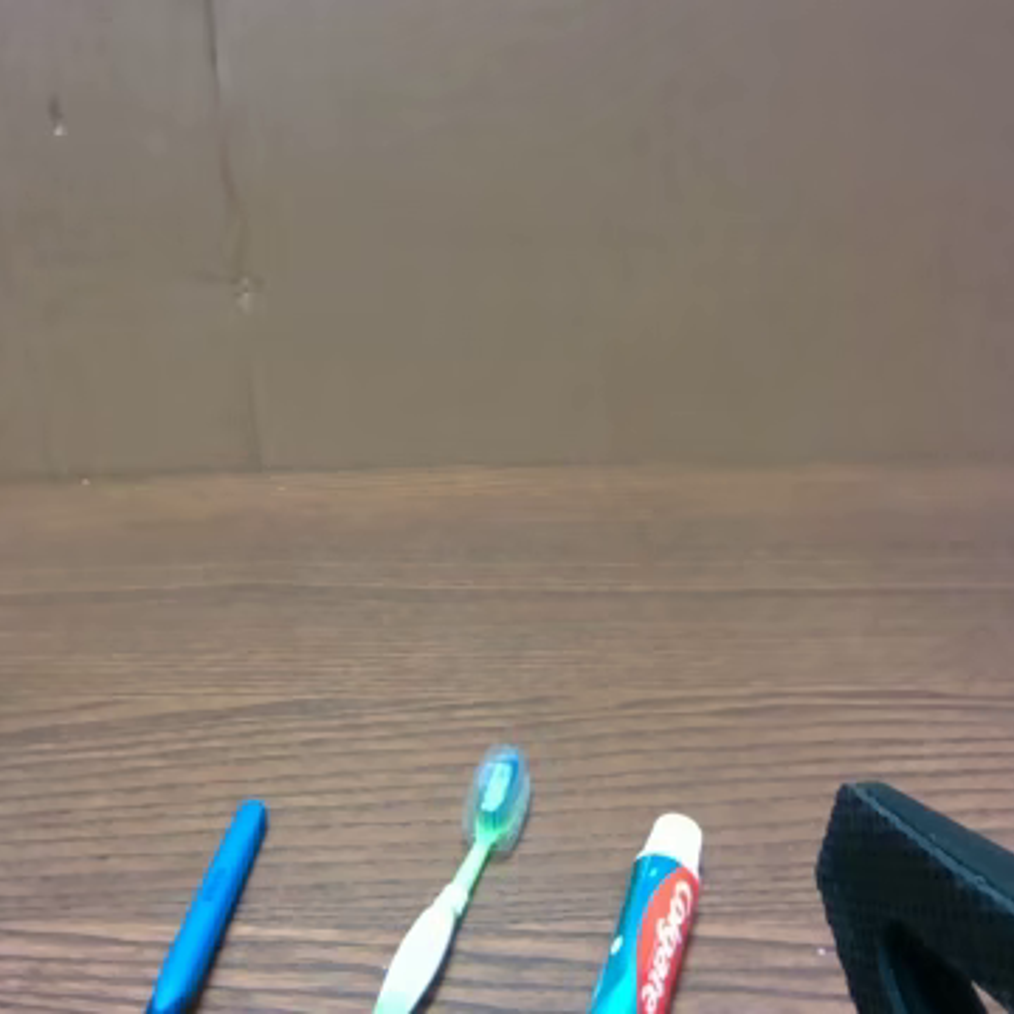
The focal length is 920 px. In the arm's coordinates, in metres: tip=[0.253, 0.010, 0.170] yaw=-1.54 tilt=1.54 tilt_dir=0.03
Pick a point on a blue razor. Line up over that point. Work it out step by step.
Blue razor: at (209, 902)
Going straight down, the gripper lands: below the image
Offset right in the image ≈ -0.063 m
Offset up in the image ≈ 0.140 m
Image right, in the arm's axes = (cos(yaw), sin(yaw)) = (cos(-1.54), sin(-1.54)) = (0.031, -1.000)
Image up, in the arm's axes = (-sin(yaw), cos(yaw)) = (1.000, 0.031)
Move = offset right × image right + offset up × image up = -0.063 × (0.031, -1.000) + 0.140 × (1.000, 0.031) = (0.138, 0.067) m
Goal = tip + move = (0.253, 0.010) + (0.138, 0.067) = (0.391, 0.077) m
Distance to move = √(0.138² + 0.067²) = 0.153 m
Lined up before moving (within 0.02 m)? 0.153 ≥ 0.02, so no
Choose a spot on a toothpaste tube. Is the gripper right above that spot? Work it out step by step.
Toothpaste tube: at (652, 916)
Going straight down, the gripper lands: below the image
Offset right in the image ≈ 0.077 m
Offset up in the image ≈ 0.123 m
Image right, in the arm's axes = (cos(yaw), sin(yaw)) = (cos(-1.54), sin(-1.54)) = (0.031, -1.000)
Image up, in the arm's axes = (-sin(yaw), cos(yaw)) = (1.000, 0.031)
Move = offset right × image right + offset up × image up = 0.077 × (0.031, -1.000) + 0.123 × (1.000, 0.031) = (0.125, -0.073) m
Goal = tip + move = (0.253, 0.010) + (0.125, -0.073) = (0.378, -0.063) m
Distance to move = √(0.125² + (-0.073)²) = 0.145 m
Lined up (within 0.02 m)? 0.145 ≥ 0.02, so no
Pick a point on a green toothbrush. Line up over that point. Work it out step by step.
Green toothbrush: at (454, 888)
Going straight down, the gripper lands: below the image
Offset right in the image ≈ 0.019 m
Offset up in the image ≈ 0.146 m
Image right, in the arm's axes = (cos(yaw), sin(yaw)) = (cos(-1.54), sin(-1.54)) = (0.031, -1.000)
Image up, in the arm's axes = (-sin(yaw), cos(yaw)) = (1.000, 0.031)
Move = offset right × image right + offset up × image up = 0.019 × (0.031, -1.000) + 0.146 × (1.000, 0.031) = (0.147, -0.014) m
Goal = tip + move = (0.253, 0.010) + (0.147, -0.014) = (0.400, -0.004) m
Distance to move = √(0.147² + (-0.014)²) = 0.148 m
Lined up before moving (within 0.02 m)? 0.148 ≥ 0.02, so no
